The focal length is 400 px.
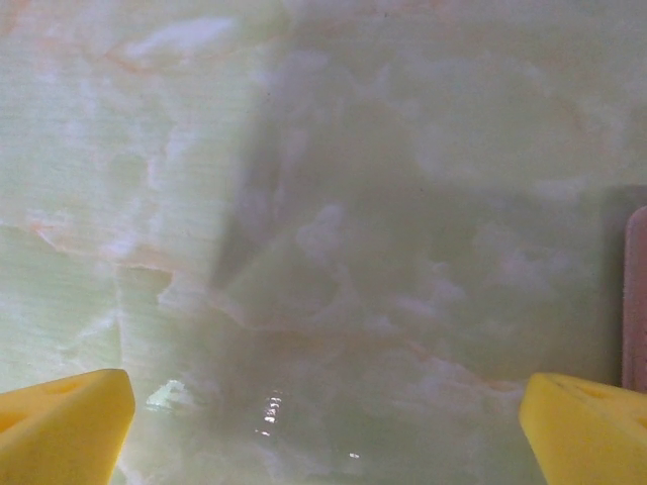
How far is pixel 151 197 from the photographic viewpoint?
4.11 inches

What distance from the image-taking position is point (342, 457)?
0.100 metres

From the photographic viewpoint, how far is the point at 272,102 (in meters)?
0.099

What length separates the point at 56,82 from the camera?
0.351 ft

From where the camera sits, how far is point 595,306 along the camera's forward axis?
90 millimetres

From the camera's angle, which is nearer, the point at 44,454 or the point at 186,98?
the point at 44,454

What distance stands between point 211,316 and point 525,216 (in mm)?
81

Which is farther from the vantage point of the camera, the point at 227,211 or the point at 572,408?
the point at 227,211

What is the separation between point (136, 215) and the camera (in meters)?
0.105

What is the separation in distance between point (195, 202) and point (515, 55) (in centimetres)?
8.5

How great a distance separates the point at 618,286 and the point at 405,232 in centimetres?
4.9

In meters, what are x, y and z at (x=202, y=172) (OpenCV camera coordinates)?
(-0.031, -0.018, 0.102)

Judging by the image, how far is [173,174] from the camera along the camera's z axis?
103mm

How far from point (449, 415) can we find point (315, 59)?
9.3 cm

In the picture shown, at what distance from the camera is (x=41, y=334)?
111mm

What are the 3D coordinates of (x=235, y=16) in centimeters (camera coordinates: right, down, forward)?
(-2.2, -5.7, 9.9)

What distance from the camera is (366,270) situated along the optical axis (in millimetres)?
97

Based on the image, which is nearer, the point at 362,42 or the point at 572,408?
the point at 572,408

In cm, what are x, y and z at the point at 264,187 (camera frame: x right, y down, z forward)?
(-1.5, -1.4, 10.0)

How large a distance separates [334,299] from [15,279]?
0.297 feet

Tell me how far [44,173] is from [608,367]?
0.496 ft
